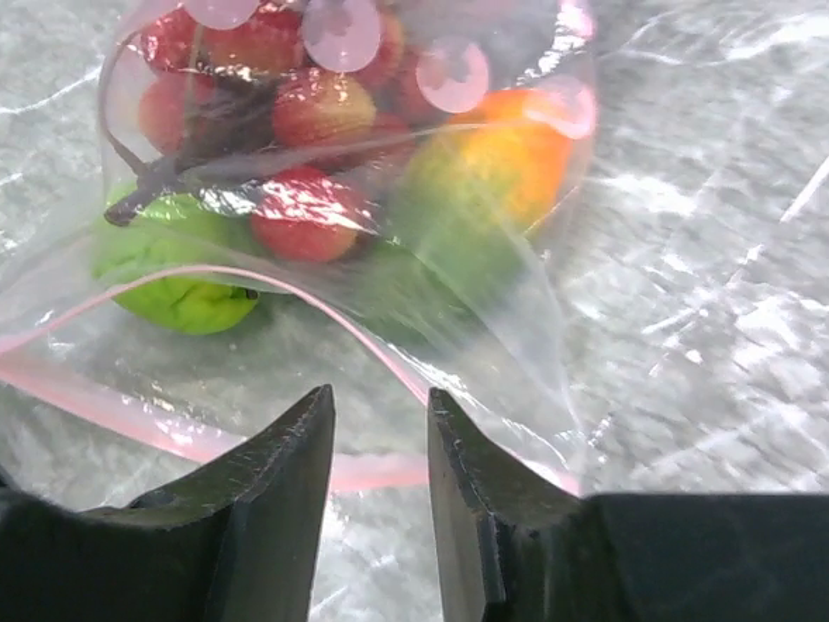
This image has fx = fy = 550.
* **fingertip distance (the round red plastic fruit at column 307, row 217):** 0.07 meters.
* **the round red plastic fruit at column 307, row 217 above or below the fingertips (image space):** Above.
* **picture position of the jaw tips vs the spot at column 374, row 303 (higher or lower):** Lower.
